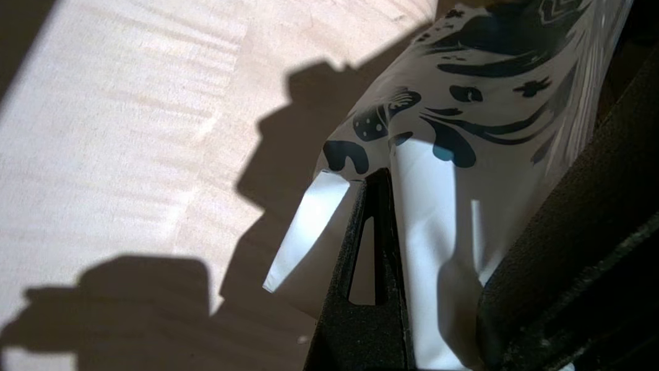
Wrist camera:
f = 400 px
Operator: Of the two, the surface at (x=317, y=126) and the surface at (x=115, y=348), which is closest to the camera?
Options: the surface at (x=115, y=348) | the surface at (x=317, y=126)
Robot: the surface at (x=115, y=348)
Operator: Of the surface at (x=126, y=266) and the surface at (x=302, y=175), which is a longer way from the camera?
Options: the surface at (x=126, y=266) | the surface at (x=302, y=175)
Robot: the surface at (x=302, y=175)
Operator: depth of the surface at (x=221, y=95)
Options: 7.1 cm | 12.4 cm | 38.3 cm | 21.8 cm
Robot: 21.8 cm
